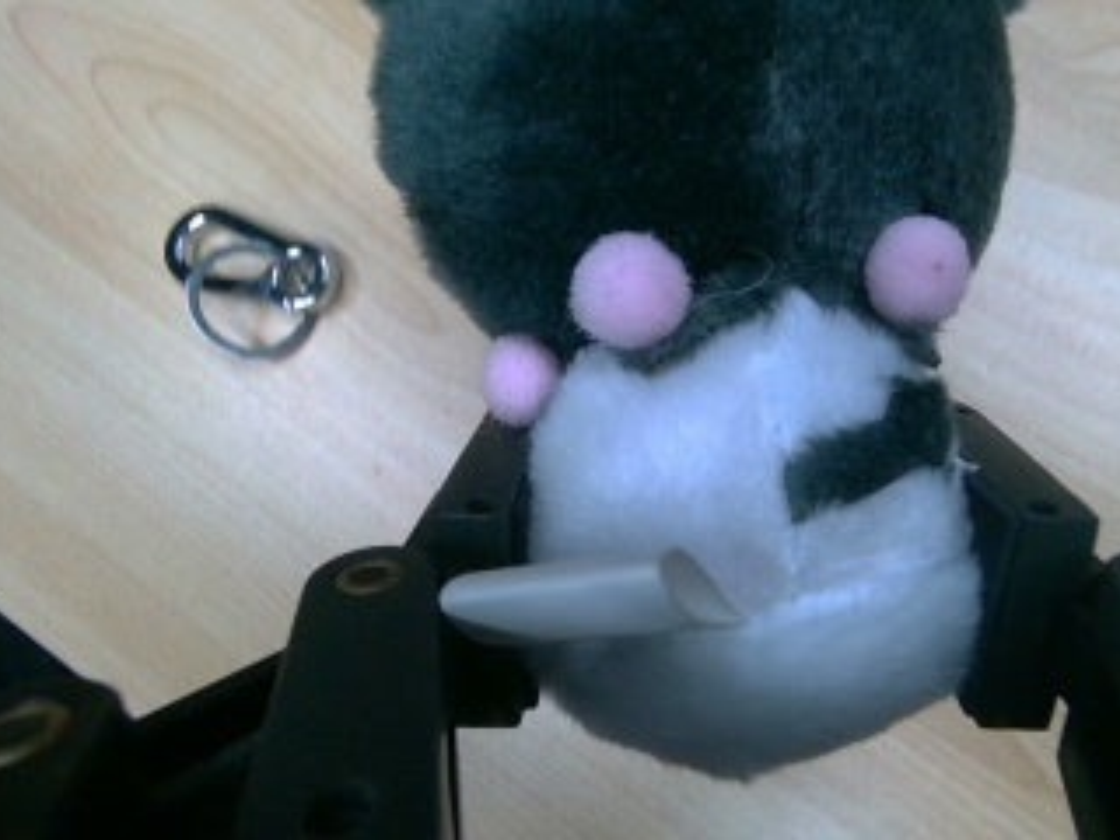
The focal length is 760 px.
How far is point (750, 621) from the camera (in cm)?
7.2
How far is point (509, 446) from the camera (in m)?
0.092
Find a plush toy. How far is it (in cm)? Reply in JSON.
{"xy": [698, 173], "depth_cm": 7.2}
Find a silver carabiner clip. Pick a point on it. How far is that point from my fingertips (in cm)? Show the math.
Where the fingertips would meet: at (724, 464), depth ≈ 11.2 cm
Silver carabiner clip: at (215, 236), depth ≈ 20.5 cm
Forward = object depth - fingertip depth = 20.5 - 11.2 = 9.3 cm
Right of the fingertips ≈ -13.0 cm
Down from the fingertips ≈ -5.6 cm
Straight-line distance = √(forward² + right² + down²) = √(9.3² + (-13.0)² + (-5.6)²) = 16.9 cm
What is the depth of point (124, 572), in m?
0.205
